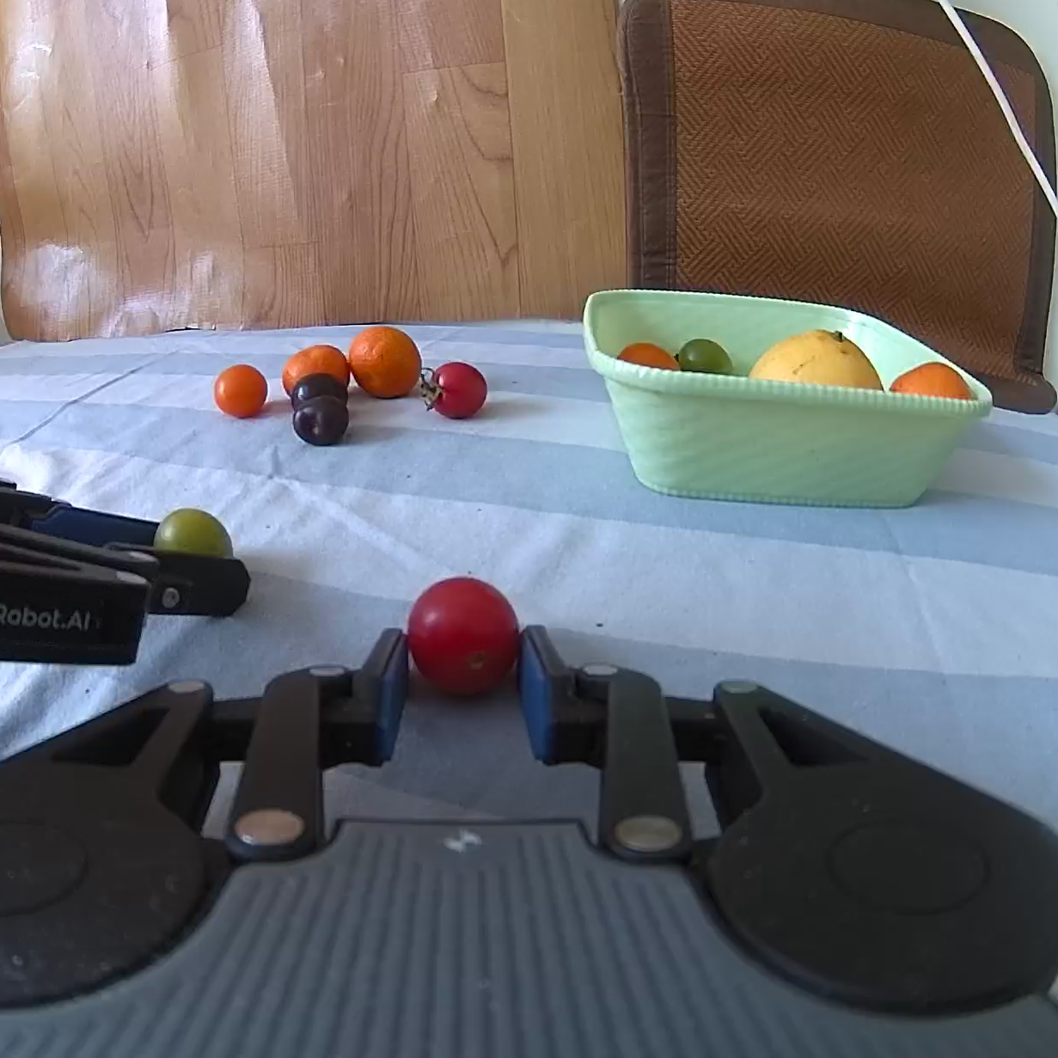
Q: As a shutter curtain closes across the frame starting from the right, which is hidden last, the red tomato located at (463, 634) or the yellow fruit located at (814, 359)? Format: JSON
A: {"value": "the red tomato"}
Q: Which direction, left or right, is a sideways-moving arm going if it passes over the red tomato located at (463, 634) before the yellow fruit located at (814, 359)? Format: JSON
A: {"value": "right"}
